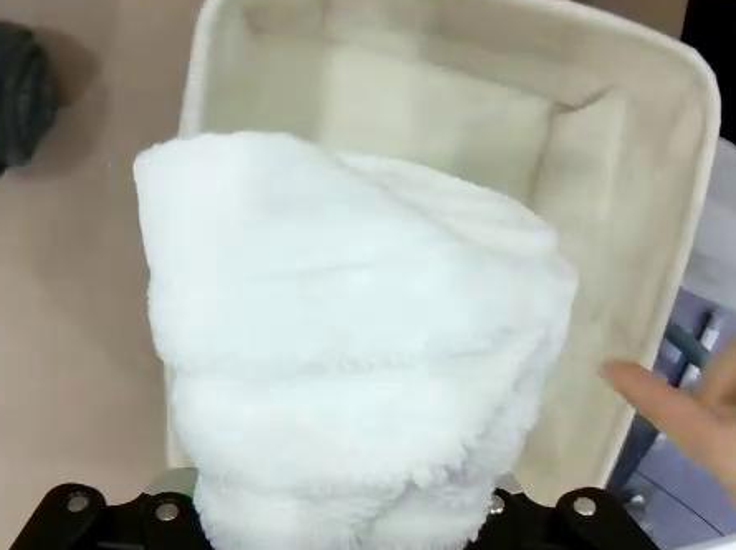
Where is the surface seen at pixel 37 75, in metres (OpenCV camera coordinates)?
(-0.144, -0.089, 0.225)

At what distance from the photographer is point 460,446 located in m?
0.087

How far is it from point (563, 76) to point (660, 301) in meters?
0.129

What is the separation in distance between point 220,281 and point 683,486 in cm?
215.8

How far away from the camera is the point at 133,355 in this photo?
33.9cm

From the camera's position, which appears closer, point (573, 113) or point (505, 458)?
point (505, 458)

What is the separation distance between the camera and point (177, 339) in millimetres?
87

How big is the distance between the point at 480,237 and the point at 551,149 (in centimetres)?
25.8

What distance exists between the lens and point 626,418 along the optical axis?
291mm

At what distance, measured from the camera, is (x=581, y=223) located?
32.9 centimetres

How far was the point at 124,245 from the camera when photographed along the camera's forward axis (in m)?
0.312

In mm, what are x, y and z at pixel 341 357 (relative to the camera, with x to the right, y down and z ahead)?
(-4, 12, 85)

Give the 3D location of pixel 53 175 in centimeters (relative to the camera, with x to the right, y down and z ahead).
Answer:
(-16.8, -5.4, 28.8)

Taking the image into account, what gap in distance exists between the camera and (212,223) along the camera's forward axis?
0.087 meters

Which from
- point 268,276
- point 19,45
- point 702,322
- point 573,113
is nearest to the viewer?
point 268,276

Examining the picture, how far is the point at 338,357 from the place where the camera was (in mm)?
85

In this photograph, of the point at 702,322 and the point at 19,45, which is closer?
the point at 19,45

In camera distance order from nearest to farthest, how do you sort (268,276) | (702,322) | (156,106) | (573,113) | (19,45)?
(268,276), (19,45), (156,106), (573,113), (702,322)

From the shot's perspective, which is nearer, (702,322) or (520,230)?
(520,230)

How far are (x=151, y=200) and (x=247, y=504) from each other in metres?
0.051

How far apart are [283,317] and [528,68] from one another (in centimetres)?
26.6

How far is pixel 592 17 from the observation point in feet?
0.668

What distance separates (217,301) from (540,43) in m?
0.233
